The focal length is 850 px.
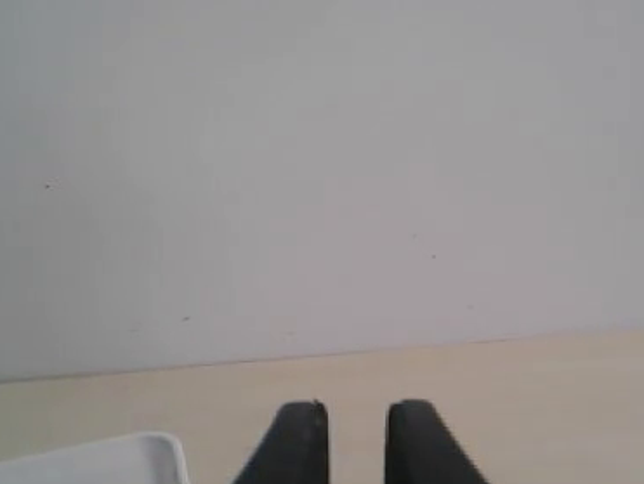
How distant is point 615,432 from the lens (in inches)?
22.26

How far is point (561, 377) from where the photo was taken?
645 mm

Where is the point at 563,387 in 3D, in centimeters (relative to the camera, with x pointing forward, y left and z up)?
(63.0, -17.8, -10.8)

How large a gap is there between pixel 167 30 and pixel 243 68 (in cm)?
6.0

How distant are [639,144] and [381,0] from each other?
0.229 metres

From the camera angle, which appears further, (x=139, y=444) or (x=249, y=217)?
(x=249, y=217)

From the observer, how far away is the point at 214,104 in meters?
0.640

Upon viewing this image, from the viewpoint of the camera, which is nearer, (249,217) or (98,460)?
(98,460)

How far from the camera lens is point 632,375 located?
639 mm

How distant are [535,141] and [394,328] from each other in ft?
0.623

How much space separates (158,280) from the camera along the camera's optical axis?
0.690 meters

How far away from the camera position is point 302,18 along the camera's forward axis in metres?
0.618

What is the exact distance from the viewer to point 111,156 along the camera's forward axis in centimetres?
65.3

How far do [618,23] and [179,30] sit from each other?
0.320 m

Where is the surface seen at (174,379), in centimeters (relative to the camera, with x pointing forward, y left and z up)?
(69.2, 11.8, -11.0)

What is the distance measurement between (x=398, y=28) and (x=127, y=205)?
0.247 meters

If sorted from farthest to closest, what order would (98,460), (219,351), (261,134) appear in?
1. (219,351)
2. (261,134)
3. (98,460)

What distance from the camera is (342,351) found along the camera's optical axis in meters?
0.715

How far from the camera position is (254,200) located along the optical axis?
2.190 feet

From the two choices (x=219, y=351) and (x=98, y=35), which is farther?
(x=219, y=351)

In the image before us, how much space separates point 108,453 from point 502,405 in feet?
0.902

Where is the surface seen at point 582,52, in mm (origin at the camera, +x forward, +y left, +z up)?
(628, -193, 140)

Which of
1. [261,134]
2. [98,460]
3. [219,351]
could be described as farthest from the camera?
[219,351]
